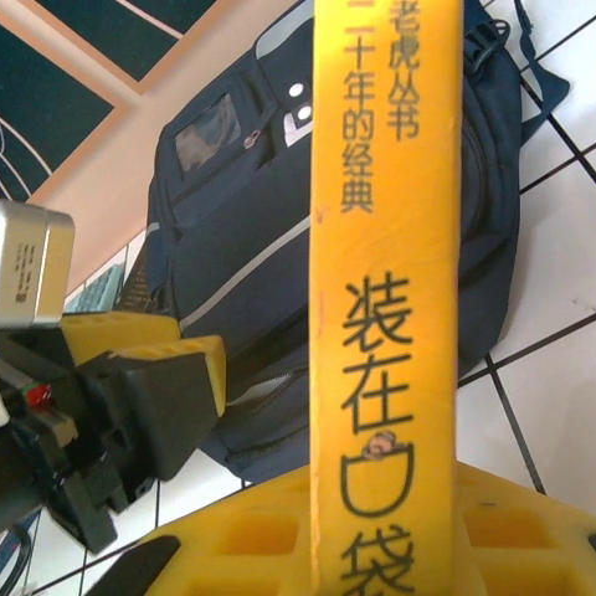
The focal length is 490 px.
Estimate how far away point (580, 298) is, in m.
0.261
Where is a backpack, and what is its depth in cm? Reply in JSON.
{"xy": [227, 230], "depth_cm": 38.5}
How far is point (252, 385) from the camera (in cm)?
31.7
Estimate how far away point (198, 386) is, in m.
0.221
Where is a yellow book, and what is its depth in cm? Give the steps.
Pixel: (388, 55)
Endpoints: (311, 296), (456, 298)
Size in the image = √((456 - 311)² + (298 - 296)²) = 145 px
True size ≈ 1.5 cm
Depth = focal length · true size / size in the image = 490 · 1.5 / 145 = 5.1 cm
